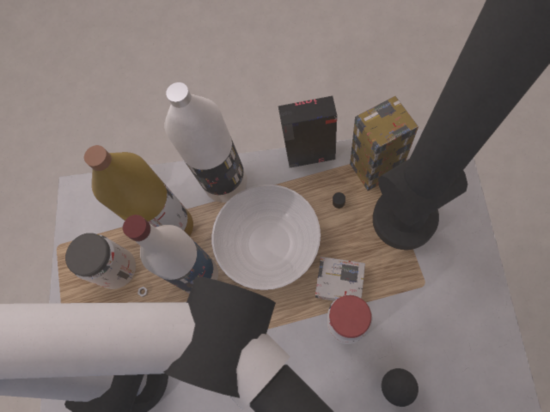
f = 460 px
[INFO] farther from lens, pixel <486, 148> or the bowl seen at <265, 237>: pixel <486, 148>
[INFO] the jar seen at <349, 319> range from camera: 671 mm
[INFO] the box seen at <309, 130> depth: 777 mm
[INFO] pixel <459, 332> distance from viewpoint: 768 mm
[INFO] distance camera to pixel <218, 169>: 759 mm
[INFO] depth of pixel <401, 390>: 696 mm
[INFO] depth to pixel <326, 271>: 796 mm
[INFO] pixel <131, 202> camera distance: 655 mm
